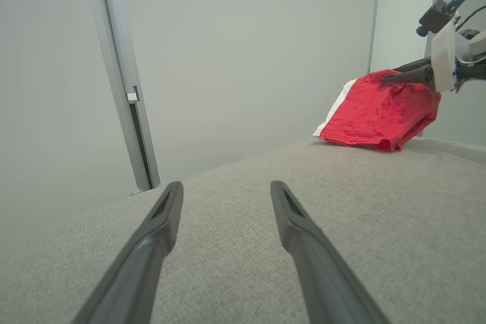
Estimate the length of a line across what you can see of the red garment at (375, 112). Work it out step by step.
Real size ≈ 14.8 cm
Endpoints: (345, 98), (417, 133)
Apparent size = sqrt((417 - 345)^2 + (133 - 98)^2) = 80 px
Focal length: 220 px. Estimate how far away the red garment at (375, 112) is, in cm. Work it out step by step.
Distance from the camera = focal length * real size / apparent size = 220 * 14.8 / 80 = 40.7 cm
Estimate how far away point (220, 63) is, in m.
0.617
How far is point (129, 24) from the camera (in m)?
0.475
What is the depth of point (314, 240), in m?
0.071
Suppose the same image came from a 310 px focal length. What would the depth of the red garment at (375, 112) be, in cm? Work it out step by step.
Distance from the camera = focal length * real size / apparent size = 310 * 14.8 / 80 = 57.4 cm
